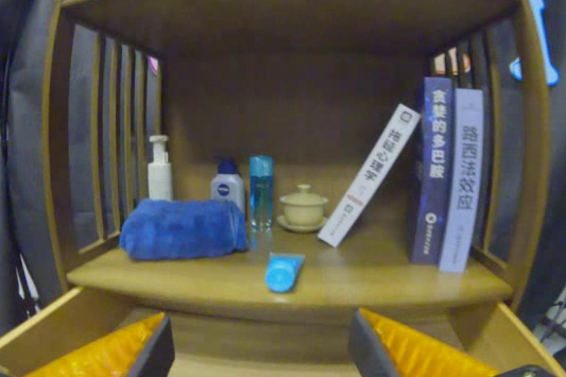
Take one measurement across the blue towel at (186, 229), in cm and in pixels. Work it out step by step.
Actual size ≈ 16.1 cm
Opposite edges: (122, 229), (244, 229)
Size in pixels = 244 − 122 = 122 px
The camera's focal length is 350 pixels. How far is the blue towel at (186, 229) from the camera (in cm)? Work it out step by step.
Depth = focal length × actual size / size in pixels = 350 × 16.1 / 122 = 46.2 cm
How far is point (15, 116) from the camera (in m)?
0.611
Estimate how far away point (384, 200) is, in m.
0.632
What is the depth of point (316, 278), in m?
0.383
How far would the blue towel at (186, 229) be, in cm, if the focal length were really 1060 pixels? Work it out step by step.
Depth = focal length × actual size / size in pixels = 1060 × 16.1 / 122 = 139.9 cm
